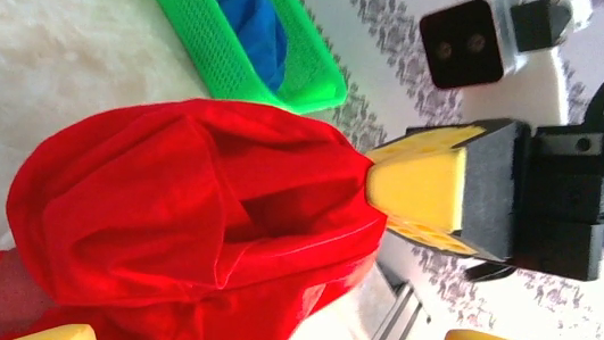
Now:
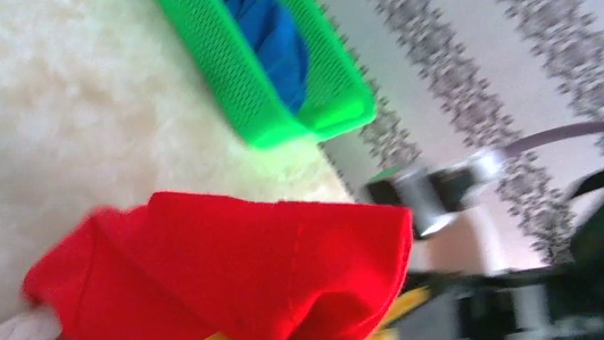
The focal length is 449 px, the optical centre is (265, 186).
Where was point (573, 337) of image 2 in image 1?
moved
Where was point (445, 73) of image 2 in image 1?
[410, 61]
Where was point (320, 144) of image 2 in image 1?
hidden
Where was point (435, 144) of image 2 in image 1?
[400, 127]
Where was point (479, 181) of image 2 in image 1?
moved
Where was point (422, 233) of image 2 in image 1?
hidden
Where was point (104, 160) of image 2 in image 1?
hidden
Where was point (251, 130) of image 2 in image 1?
hidden
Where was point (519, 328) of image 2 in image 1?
moved
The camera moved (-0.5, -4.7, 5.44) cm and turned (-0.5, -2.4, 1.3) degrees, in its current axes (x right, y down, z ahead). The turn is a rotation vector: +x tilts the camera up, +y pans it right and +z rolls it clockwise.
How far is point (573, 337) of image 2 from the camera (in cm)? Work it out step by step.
In image 1: it moved, so can't triangulate
Depth ~ 24.0 cm
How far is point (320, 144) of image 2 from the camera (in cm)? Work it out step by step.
In image 1: hidden, so can't triangulate
Depth ~ 78.5 cm
